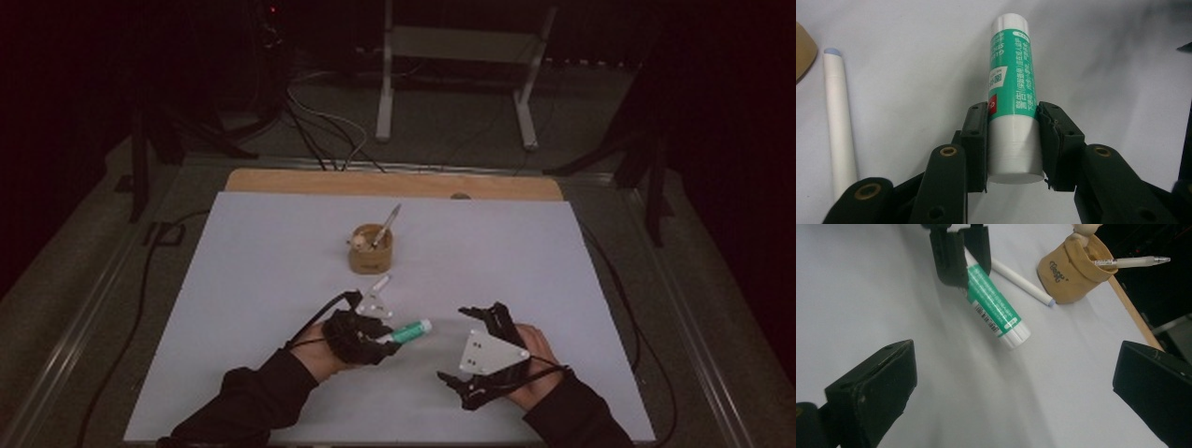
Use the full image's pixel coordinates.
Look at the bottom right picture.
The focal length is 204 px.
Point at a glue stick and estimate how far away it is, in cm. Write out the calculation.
Position in the image: (995, 305)
Edge pixels: (975, 309), (998, 291)
Size in the image = √((998 - 975)² + (309 - 291)²) = 29 px
Real size ≈ 2.2 cm
Distance from the camera = focal length · real size / size in the image = 204 · 2.2 / 29 = 15.5 cm
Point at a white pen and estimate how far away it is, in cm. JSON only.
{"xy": [1020, 282], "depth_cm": 27.1}
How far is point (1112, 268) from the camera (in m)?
0.265
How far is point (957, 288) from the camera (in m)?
0.227
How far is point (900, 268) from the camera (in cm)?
20.6
